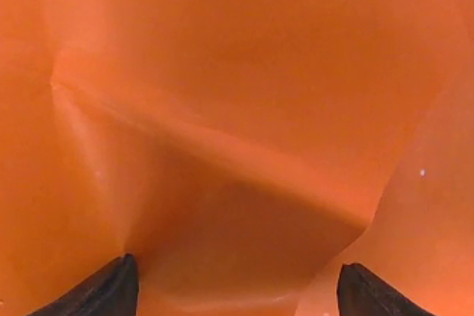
The orange paper near (255, 72) appears at a camera distance of 14.1 cm.
Relative to the jaws, the side-to-side position of the orange paper near (255, 72) is 0.5 cm to the right.
